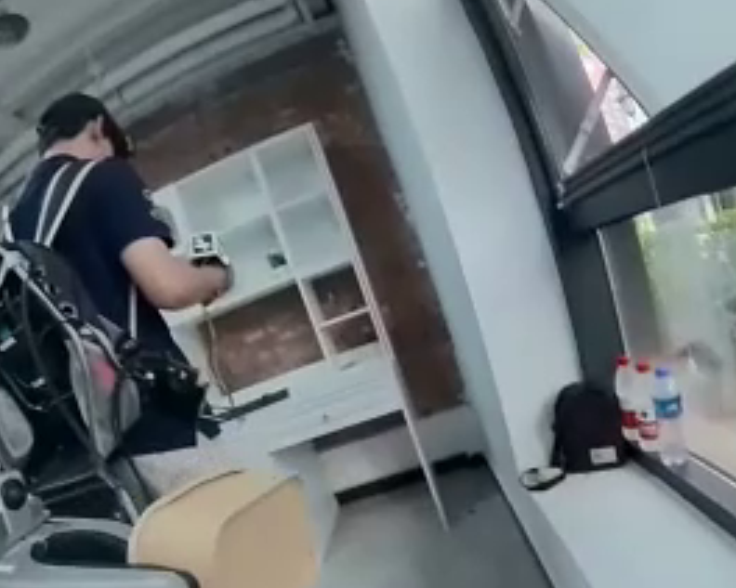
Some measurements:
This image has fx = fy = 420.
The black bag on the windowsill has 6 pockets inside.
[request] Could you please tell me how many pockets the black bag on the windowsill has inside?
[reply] 6 pockets
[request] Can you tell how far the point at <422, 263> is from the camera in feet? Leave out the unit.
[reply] 7.0
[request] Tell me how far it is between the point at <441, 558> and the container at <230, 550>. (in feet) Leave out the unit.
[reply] 4.8
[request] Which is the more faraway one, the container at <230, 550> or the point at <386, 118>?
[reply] point at <386, 118>
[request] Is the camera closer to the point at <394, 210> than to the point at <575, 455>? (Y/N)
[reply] N.
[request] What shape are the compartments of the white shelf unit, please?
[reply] Rectangular
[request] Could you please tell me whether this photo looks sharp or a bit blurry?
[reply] The photo looks a bit blurry, with little fine detail.
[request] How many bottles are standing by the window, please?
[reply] There are three bottles by the window.
